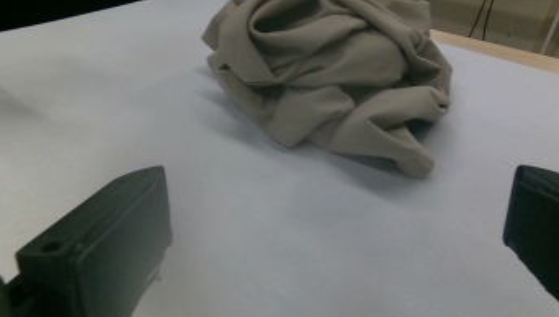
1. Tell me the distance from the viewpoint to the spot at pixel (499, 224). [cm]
That's 18.6 centimetres.
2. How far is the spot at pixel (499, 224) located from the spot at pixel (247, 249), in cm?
Around 13.6 centimetres, point to point.
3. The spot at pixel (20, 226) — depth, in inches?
The camera is 7.9 inches from the spot at pixel (20, 226).
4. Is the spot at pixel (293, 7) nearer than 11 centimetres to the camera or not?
no
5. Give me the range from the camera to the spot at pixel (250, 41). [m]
Somewhere near 0.225 metres.
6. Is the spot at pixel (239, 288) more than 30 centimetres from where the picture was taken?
no
